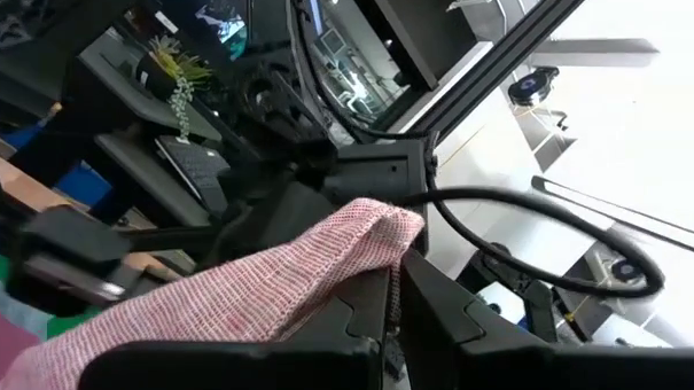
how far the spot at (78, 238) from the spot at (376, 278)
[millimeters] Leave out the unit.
141
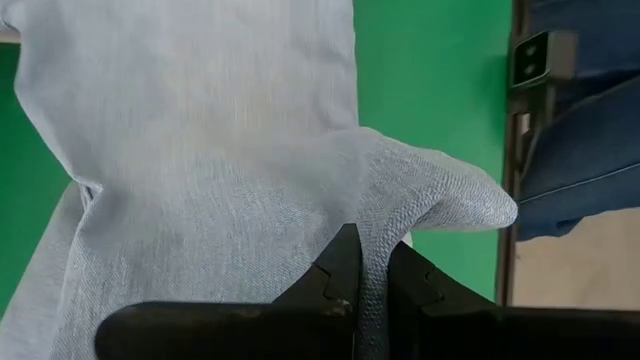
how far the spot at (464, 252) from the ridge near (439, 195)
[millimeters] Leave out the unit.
239
